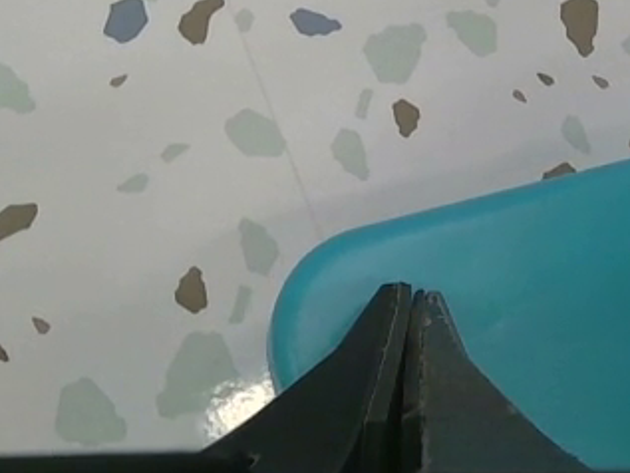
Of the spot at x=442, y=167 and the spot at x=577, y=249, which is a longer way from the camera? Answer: spot at x=442, y=167
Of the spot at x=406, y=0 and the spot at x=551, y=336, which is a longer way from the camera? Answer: spot at x=406, y=0
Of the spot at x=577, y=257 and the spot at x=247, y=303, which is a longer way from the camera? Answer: spot at x=247, y=303
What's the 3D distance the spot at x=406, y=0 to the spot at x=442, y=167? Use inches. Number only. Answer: 2.3
